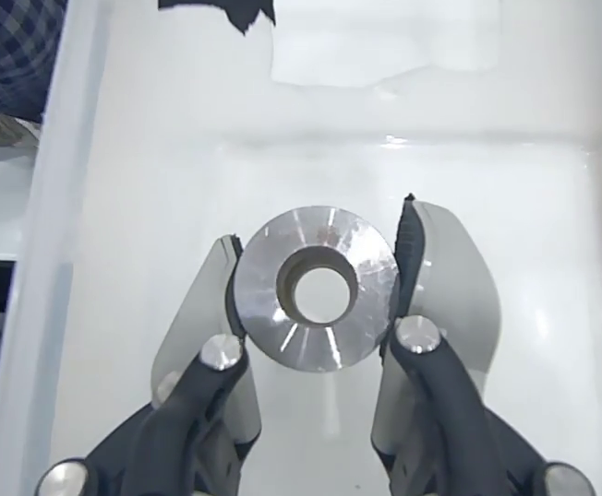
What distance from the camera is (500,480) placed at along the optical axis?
64 millimetres

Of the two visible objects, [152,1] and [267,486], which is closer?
[152,1]

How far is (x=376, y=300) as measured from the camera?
10.3 centimetres

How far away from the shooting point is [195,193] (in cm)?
20.2

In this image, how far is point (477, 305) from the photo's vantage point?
9.6 centimetres

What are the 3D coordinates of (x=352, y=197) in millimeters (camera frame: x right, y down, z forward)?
(21, -22, 196)

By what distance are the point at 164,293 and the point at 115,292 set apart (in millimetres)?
21

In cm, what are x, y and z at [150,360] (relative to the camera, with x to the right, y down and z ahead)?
(-6.4, 4.7, 18.8)

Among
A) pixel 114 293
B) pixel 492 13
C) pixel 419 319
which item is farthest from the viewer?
pixel 114 293

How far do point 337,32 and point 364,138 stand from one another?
64 millimetres

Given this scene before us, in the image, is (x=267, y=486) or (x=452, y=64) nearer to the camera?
(x=452, y=64)

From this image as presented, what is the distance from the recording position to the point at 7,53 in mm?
393

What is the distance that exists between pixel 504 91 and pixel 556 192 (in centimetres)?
5.5

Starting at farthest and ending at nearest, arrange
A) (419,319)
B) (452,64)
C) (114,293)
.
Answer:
(114,293), (452,64), (419,319)

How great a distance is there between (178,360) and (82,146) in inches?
2.21

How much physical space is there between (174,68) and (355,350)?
0.396 ft

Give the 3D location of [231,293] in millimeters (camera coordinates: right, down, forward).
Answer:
(-17, 11, 105)

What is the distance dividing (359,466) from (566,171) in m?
0.155

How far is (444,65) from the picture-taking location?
0.151m

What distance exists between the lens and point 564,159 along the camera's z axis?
189mm

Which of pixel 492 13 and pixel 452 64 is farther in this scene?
pixel 452 64

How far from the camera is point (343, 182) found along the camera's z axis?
0.198 m

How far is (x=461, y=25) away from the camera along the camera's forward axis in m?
0.131
